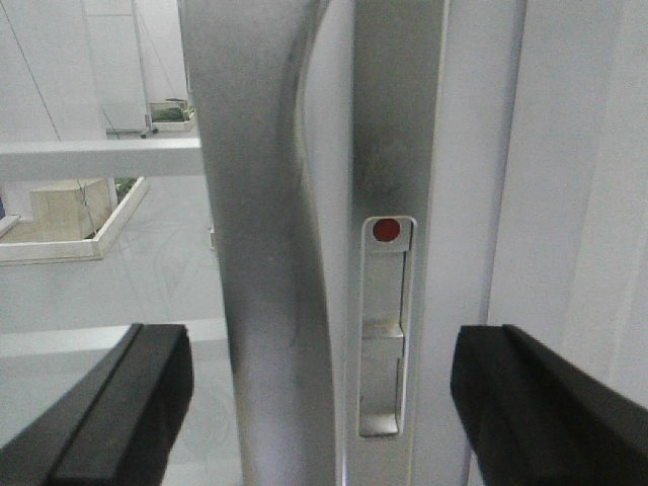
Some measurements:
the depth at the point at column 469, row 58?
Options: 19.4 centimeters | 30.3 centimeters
19.4 centimeters
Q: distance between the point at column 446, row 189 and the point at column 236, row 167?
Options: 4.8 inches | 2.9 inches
4.8 inches
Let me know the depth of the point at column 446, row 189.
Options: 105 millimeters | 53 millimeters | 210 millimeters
210 millimeters
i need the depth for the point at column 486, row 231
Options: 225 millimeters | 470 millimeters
225 millimeters
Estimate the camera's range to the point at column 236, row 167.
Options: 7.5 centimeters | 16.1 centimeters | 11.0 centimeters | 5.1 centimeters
11.0 centimeters
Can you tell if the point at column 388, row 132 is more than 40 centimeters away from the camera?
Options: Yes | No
No
